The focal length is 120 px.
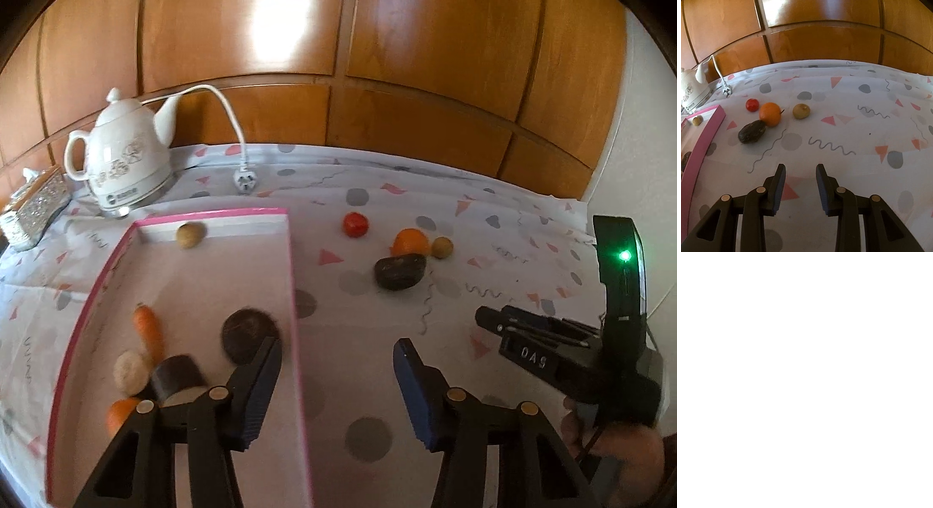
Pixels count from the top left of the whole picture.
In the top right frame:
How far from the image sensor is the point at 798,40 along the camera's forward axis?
314 mm

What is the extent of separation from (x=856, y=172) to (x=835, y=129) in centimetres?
7.3

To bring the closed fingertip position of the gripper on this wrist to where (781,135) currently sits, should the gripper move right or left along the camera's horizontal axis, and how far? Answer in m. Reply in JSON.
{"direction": "left", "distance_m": 0.032}

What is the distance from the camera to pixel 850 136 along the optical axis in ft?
0.547

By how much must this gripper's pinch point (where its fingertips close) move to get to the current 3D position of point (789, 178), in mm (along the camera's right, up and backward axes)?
(-15, -16, -4)

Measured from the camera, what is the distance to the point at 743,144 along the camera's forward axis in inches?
6.65

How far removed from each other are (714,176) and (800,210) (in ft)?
0.453

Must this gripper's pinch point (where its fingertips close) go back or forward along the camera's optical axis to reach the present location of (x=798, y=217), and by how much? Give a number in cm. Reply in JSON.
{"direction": "back", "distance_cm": 2.9}

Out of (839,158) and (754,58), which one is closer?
(839,158)

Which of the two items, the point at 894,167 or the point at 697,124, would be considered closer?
the point at 894,167

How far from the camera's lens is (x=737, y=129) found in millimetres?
193

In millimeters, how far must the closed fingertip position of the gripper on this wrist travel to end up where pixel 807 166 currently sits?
16

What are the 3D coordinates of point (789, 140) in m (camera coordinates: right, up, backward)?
(-0.026, -0.021, -0.172)

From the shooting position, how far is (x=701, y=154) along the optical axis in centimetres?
14.2

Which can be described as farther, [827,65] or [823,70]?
[827,65]

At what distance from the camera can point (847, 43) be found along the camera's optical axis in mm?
303

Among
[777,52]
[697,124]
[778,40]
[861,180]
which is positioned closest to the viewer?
[861,180]

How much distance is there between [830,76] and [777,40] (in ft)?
0.786

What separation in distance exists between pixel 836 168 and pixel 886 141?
93 mm

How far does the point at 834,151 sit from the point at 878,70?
0.335m

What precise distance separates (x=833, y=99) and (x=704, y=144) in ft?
0.856

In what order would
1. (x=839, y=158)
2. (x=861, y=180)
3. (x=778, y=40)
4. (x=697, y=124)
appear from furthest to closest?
(x=778, y=40)
(x=697, y=124)
(x=839, y=158)
(x=861, y=180)

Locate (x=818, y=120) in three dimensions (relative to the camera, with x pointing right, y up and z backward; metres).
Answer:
(0.018, 0.009, -0.194)

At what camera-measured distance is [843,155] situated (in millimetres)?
146

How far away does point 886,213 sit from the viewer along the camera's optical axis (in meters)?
0.047

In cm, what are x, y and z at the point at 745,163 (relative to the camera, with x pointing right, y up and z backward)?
(-8.6, -5.2, -14.5)

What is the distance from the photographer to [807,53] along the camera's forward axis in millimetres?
345
